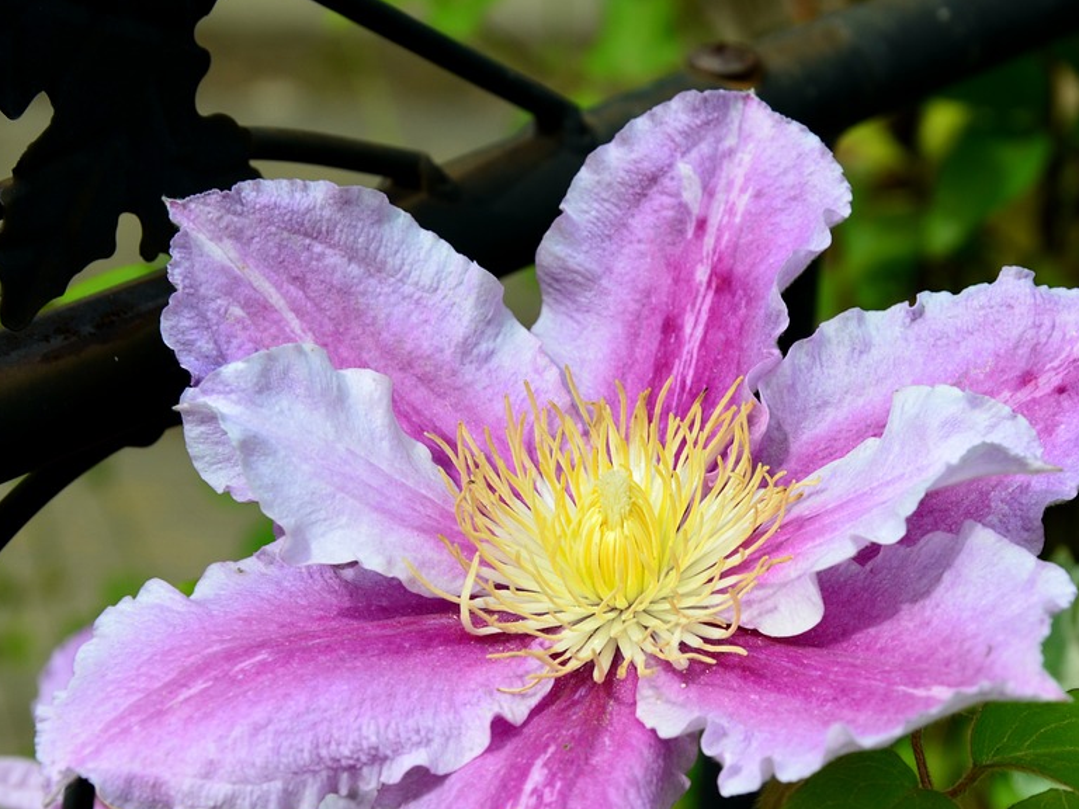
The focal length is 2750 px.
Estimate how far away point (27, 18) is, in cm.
34.9
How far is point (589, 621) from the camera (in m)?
0.367
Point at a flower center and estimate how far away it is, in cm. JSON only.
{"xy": [613, 533], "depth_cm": 37.5}
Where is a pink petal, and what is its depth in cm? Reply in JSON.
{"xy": [274, 691], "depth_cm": 33.9}
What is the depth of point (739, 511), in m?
0.372
